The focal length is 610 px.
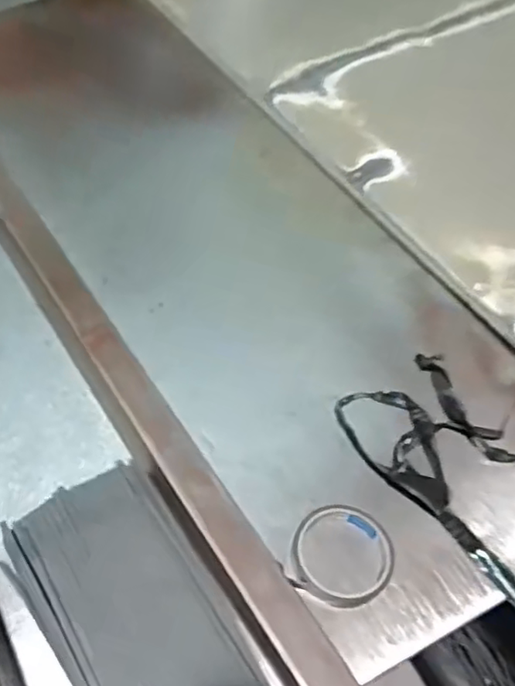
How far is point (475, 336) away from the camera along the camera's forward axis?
0.73m

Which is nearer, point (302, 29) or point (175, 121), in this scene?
point (175, 121)

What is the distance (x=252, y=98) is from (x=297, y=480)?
1.956ft

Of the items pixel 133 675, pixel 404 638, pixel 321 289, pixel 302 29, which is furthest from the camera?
pixel 302 29

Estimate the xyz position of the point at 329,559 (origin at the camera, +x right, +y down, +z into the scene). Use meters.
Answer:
(0.064, 0.201, 0.554)

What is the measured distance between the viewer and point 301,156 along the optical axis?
89.5 centimetres

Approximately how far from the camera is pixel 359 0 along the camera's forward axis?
1.40 metres

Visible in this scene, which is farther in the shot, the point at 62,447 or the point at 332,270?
the point at 332,270

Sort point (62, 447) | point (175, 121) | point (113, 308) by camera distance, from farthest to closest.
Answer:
point (175, 121) > point (113, 308) > point (62, 447)

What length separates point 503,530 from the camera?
612 mm

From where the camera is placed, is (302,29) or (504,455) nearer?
(504,455)

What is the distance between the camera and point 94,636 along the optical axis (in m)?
0.41

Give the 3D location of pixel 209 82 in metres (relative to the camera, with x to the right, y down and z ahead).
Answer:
(-0.079, -0.365, 0.968)

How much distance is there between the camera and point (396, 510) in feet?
1.97

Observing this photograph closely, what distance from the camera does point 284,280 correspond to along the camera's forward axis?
2.522 ft

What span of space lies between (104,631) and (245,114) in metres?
0.75

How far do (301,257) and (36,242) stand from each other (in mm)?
320

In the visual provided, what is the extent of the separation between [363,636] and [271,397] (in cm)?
25.7

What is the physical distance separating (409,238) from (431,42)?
17.57 inches

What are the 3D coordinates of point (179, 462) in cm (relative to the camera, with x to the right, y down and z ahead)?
(-6.8, 10.4, 51.0)

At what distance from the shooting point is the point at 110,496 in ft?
1.61

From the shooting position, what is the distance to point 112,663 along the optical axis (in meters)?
0.40

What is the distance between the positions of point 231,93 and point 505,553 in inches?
28.16
